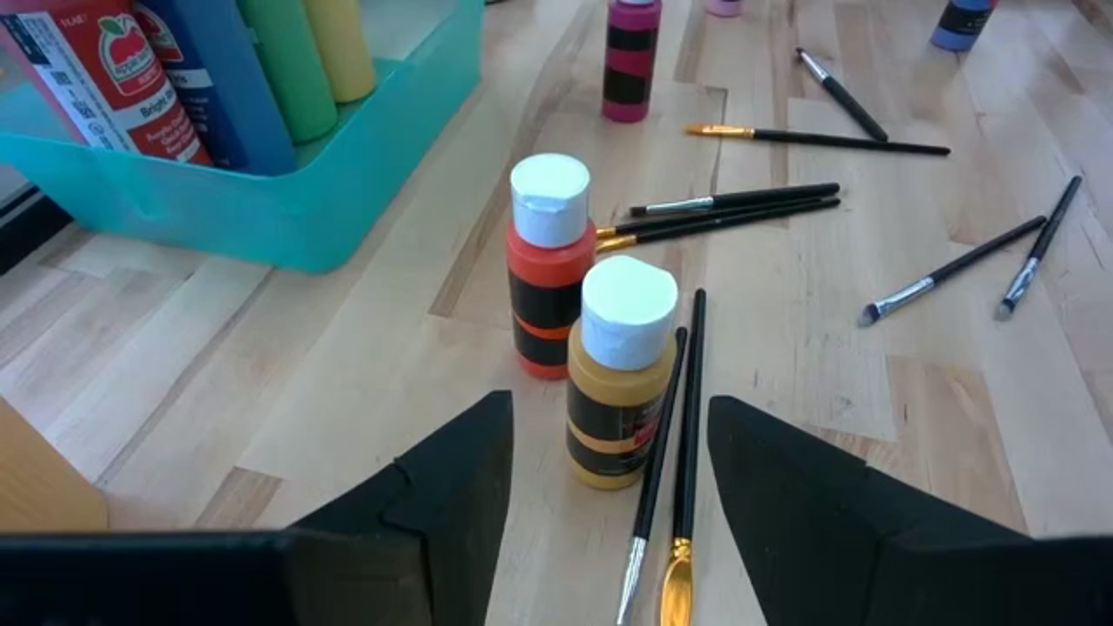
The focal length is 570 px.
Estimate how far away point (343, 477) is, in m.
0.229
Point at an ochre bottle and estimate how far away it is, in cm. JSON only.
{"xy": [619, 369], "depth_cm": 17.1}
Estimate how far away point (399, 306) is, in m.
0.278
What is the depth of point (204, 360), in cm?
26.2
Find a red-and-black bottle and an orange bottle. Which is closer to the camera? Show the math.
Red-and-black bottle: at (633, 56), depth ≈ 36.8 cm
Orange bottle: at (546, 263), depth ≈ 20.6 cm
Compare the depths: 20.6 < 36.8
Closer: orange bottle
